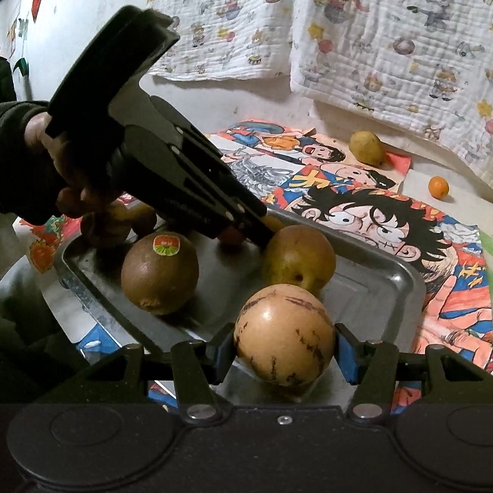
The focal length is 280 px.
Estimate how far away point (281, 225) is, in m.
0.250
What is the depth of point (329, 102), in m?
0.428
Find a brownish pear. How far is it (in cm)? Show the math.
Pixel: (299, 258)
Edges: (264, 249), (335, 266)
Size in pixels = √((335 − 264)² + (266 − 249)²) = 73 px
Physical size ≈ 5.0 cm
Distance from the camera = focal length × physical size ÷ size in pixels = 280 × 5.0 ÷ 73 = 19.2 cm
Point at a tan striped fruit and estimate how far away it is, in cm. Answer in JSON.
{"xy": [284, 336], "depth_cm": 11.1}
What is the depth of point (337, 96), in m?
0.417
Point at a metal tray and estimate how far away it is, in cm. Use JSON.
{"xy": [398, 271], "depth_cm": 23.8}
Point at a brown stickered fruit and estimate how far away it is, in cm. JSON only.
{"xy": [159, 273], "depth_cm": 16.1}
